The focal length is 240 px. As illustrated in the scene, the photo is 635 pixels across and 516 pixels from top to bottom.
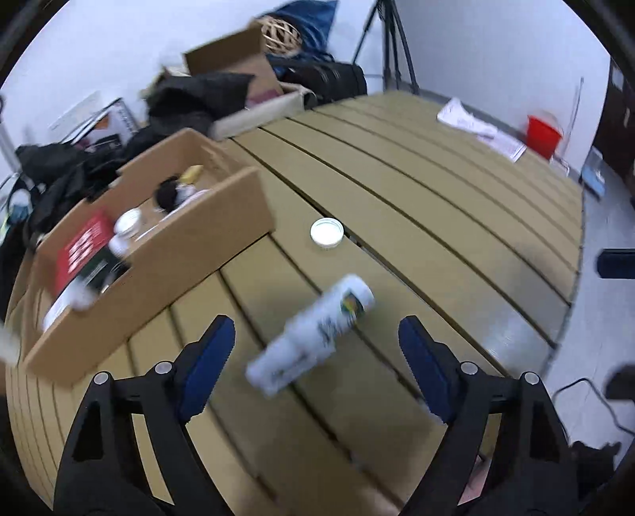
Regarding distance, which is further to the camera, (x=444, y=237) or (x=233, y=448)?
(x=444, y=237)

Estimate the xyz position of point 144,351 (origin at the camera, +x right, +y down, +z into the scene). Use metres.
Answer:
(-0.149, 0.086, 0.162)

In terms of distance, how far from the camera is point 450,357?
0.245ft

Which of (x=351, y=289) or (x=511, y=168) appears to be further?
(x=511, y=168)

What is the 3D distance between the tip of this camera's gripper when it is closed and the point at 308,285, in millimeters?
63

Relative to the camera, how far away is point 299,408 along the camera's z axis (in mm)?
135

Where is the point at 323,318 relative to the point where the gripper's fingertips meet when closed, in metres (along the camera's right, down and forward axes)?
(0.005, 0.005, 0.014)

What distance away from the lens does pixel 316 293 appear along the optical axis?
187 millimetres

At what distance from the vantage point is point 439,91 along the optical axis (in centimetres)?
173.9

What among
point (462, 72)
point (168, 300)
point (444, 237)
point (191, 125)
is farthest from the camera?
point (462, 72)

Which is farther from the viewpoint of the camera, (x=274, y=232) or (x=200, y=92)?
(x=200, y=92)

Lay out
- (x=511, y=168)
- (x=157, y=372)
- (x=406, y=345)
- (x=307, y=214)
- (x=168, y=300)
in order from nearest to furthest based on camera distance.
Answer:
(x=157, y=372)
(x=406, y=345)
(x=168, y=300)
(x=307, y=214)
(x=511, y=168)

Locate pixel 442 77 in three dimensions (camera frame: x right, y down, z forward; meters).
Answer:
(1.185, -1.631, 1.604)

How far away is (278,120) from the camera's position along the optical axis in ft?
1.362

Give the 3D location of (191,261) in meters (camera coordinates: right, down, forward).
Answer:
(-0.100, 0.007, 0.180)

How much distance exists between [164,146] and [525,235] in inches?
18.56

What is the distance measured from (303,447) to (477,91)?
248.7 centimetres

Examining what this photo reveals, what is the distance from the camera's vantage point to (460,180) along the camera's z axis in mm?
260

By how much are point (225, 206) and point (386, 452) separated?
20.5cm

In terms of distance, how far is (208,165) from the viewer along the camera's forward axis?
1.012ft

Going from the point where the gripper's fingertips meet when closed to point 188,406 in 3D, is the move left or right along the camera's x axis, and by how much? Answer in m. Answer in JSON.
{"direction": "left", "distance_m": 0.040}

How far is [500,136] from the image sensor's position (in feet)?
1.110

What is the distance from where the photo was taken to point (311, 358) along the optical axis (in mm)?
144

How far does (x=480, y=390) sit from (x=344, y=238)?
0.577 ft

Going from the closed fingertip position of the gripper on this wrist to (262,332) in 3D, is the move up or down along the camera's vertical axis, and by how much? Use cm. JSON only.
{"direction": "down", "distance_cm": 2.4}

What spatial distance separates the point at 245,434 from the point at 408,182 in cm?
28.9

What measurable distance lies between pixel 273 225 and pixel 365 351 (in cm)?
13.6
